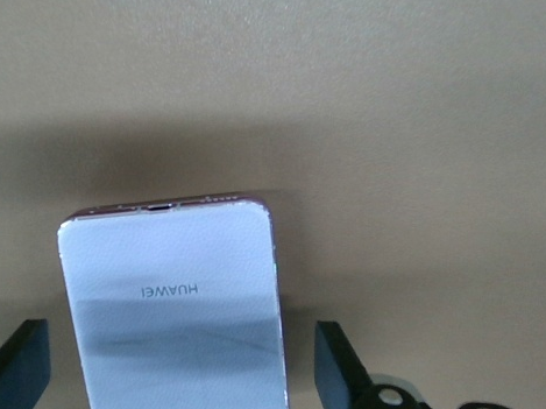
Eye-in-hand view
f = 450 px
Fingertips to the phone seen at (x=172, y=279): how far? 30 mm.
